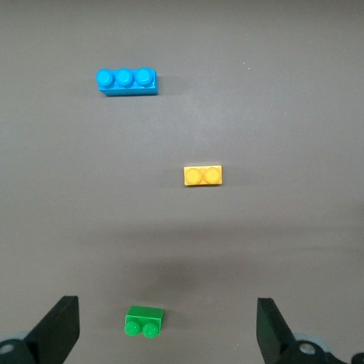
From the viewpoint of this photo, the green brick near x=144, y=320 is 53 cm away.
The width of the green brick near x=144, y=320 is 6 cm.
